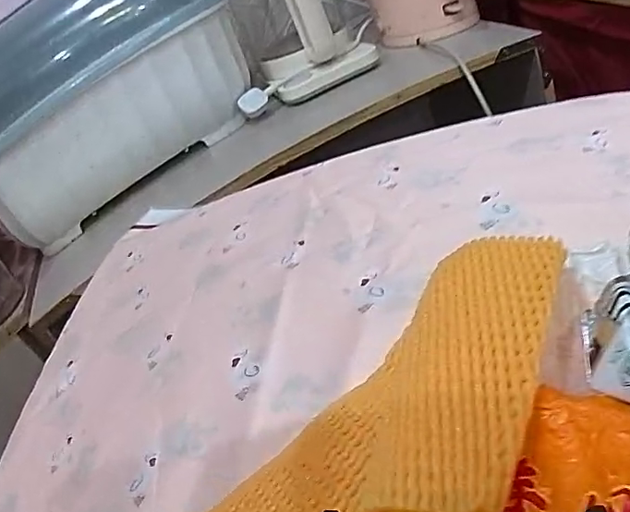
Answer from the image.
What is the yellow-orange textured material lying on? It is lying on the pale pink patterned cloth.
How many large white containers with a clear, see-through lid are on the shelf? One
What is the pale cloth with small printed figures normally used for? Covering a table
Less than 1000 mm from the camera: is that where the covered dish rack at (91, 78) is? Format: JSON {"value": true}
